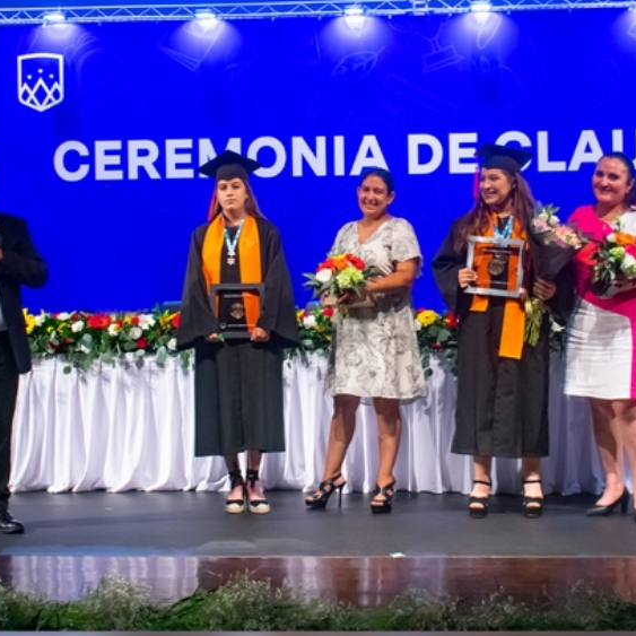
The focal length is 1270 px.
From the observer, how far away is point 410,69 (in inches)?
337

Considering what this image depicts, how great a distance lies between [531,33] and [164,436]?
13.0 feet

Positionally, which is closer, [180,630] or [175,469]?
[180,630]

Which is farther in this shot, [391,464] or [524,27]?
[524,27]

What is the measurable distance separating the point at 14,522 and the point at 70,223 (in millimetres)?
3478

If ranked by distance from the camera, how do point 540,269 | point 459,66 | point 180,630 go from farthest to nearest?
point 459,66, point 540,269, point 180,630

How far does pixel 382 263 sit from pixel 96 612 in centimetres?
248

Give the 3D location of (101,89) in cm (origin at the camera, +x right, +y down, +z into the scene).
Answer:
(-149, -157, 865)

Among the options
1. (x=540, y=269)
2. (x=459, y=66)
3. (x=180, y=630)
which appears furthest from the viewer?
(x=459, y=66)

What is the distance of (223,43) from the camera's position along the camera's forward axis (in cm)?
866

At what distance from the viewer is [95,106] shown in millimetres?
8664

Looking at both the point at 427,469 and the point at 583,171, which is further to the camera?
the point at 583,171

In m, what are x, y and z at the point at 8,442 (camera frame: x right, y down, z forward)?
(-1.36, 0.54, 5.56)

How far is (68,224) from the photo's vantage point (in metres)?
8.68

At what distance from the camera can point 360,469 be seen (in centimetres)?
651

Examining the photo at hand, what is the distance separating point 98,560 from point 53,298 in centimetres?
395

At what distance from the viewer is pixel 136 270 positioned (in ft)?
28.6

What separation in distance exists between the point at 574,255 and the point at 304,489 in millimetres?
1846

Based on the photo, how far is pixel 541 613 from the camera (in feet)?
13.3

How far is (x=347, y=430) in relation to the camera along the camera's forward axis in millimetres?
6097

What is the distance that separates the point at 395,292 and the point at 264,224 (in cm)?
70

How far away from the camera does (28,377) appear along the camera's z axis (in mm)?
6456

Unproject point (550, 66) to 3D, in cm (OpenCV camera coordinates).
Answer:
(158, -171, 856)
